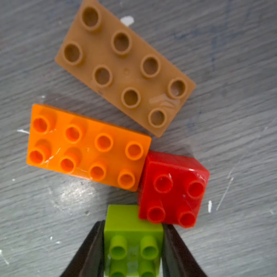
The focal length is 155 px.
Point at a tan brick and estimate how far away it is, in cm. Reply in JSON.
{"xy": [123, 67], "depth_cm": 7.1}
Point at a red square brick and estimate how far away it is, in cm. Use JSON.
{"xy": [173, 189], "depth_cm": 7.6}
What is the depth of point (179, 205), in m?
0.078
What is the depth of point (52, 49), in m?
0.078
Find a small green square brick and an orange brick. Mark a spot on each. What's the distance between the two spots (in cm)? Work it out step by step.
Small green square brick: pixel (133, 240), depth ≈ 7.9 cm
Orange brick: pixel (88, 146), depth ≈ 8.0 cm
Gap in the image plane ≈ 5.0 cm
Depth gap = 8.0 - 7.9 = 0.1 cm
Distance = √(gap in the image plane² + depth gap²) = √(5.0² + 0.1²) = 5.0 cm
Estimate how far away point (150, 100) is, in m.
0.074
